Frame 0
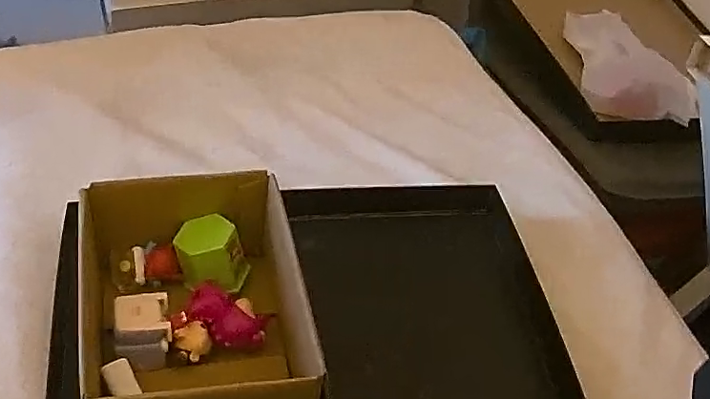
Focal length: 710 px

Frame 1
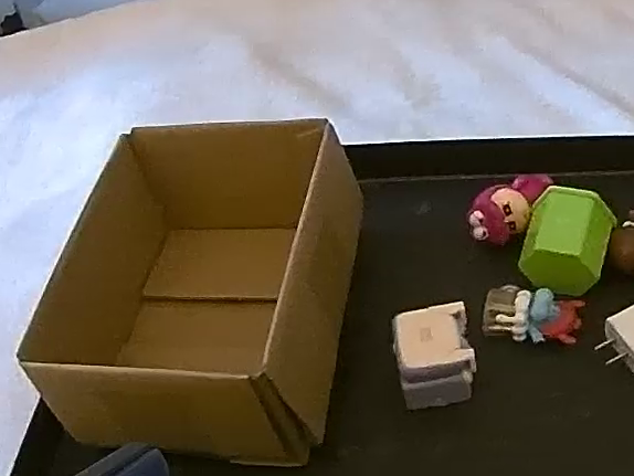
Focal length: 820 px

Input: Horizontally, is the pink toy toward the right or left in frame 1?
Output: right
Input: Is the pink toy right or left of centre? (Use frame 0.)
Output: left
